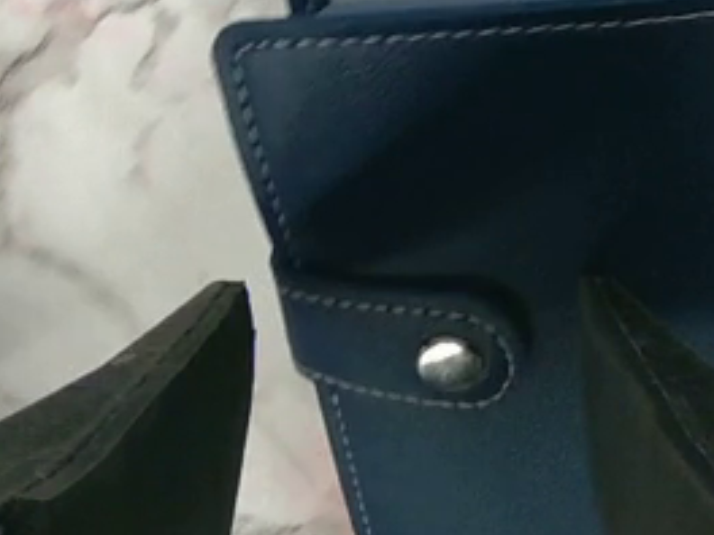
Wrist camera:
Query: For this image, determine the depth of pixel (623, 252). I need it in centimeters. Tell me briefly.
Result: Seen from the camera, pixel (623, 252) lies at a depth of 13.8 centimetres.
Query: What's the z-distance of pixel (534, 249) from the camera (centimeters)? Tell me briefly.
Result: The camera sees pixel (534, 249) at a depth of 14.1 centimetres.
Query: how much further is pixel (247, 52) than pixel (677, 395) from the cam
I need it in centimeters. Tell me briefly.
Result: Measured from the camera, pixel (247, 52) sits behind pixel (677, 395) by 3.7 centimetres.
